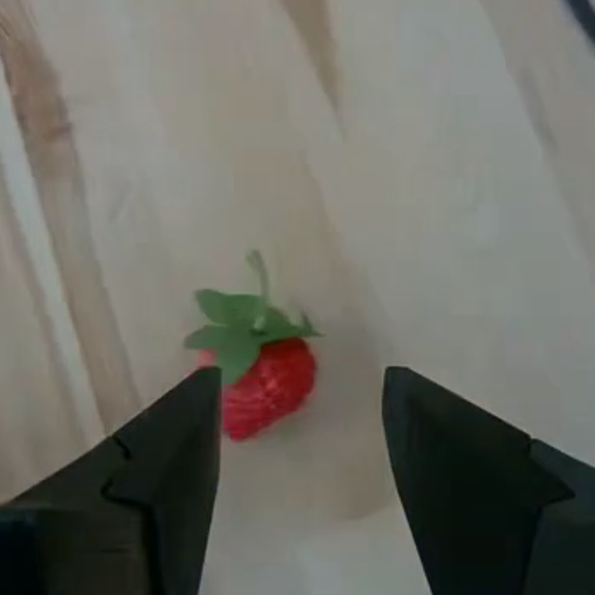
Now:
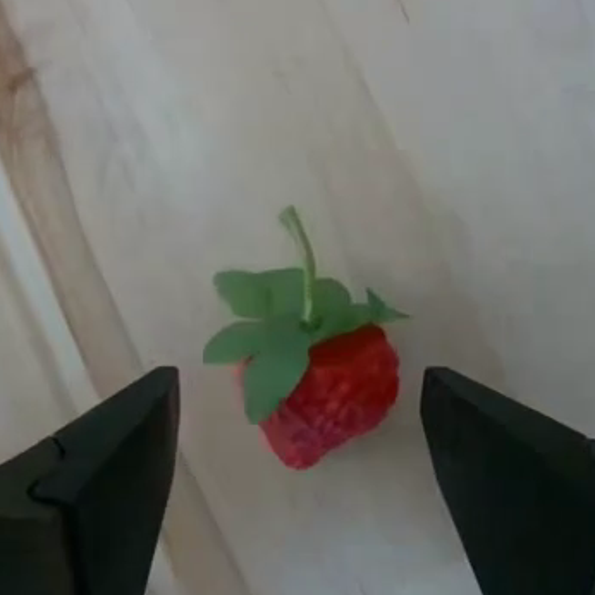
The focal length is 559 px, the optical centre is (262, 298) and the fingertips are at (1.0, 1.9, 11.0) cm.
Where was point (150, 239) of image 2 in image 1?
[143, 261]
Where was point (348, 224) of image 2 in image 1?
[290, 267]
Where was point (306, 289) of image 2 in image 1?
[260, 308]
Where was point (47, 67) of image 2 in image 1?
[82, 126]
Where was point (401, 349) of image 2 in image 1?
[319, 358]
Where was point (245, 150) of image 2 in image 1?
[221, 206]
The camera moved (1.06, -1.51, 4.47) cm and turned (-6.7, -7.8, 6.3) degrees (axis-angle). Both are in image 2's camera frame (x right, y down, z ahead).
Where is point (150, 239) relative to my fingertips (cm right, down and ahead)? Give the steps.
Match in image 1: (143, 261)
Lens distortion: small
Corrected for the turn = (143, 261) rotated by (6.7, 7.8, -6.3) degrees = (213, 205)
Parallax in x = 213 - 150 = 63 px
Pixels from centre = 213 - 262 = -49 px
Depth = (focal length * move right - pixels from centre * move ahead) / parallax = (559 * 1.06 - (-49) * 4.47) / 63 = (592.54 - (-219.03)) / 63 = 811.57 / 63 = 12.9 cm
Right of the camera = (x - centre x) * depth / focal length = (150 - 262) * 12.9 / 559 = -2.6 cm
Down from the camera = (y - centre y) * depth / focal length = (239 - 298) * 12.9 / 559 = -1.4 cm
Offset = (right, down, depth) - fingertips = (-2.6, -1.4, 12.9) - (1.0, 1.9, 11.0) = (-3.6, -3.3, 1.9) cm
Would closing now pinch that exact spot? no
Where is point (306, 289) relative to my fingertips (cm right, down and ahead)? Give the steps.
Match in image 1: (260, 308)
Lens distortion: small
Corrected for the turn = (260, 308) rotated by (6.7, 7.8, -6.3) degrees = (334, 238)
Parallax in y = 238 - 289 = -51 px
Pixels from centre = 238 - 298 = -60 px
Depth = (focal length * move down - pixels from centre * move ahead) / parallax = (559 * (-1.51) - (-60) * 4.47) / (-51) = (-844.09 - (-268.2)) / (-51) = -575.89 / (-51) = 11.3 cm
Right of the camera = (x - centre x) * depth / focal length = (306 - 262) * 11.3 / 559 = 0.9 cm
Down from the camera = (y - centre y) * depth / focal length = (289 - 298) * 11.3 / 559 = -0.2 cm
Offset = (right, down, depth) - fingertips = (0.9, -0.2, 11.3) - (1.0, 1.9, 11.0) = (-0.1, -2.1, 0.3) cm
Would closing now pinch that exact spot? no
